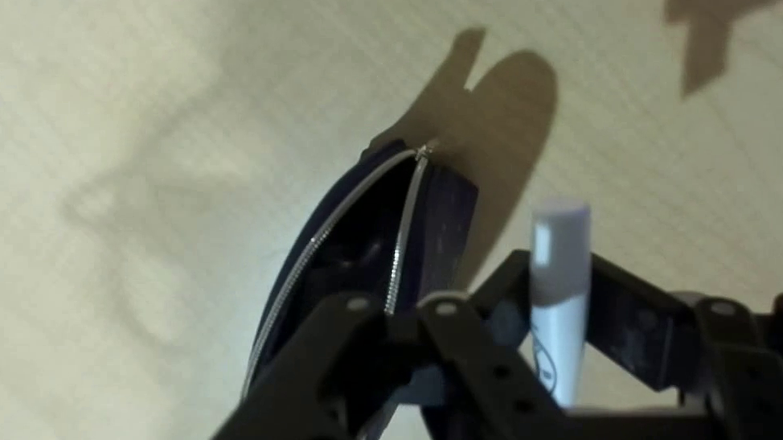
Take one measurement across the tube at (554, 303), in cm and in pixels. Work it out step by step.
Physical span ~ 1.6 cm
Edge pixels: (530, 303), (589, 303)
Span in pixels = 589 - 530 = 59 px
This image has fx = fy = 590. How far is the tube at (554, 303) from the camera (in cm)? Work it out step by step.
Distance from the camera = focal length * physical span / span in pixels = 590 * 1.6 / 59 = 16.0 cm
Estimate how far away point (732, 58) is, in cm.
25.8
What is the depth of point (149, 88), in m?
0.308
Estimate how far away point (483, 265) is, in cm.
31.0
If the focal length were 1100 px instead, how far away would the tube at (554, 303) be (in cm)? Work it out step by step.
Distance from the camera = focal length * physical span / span in pixels = 1100 * 1.6 / 59 = 29.8 cm
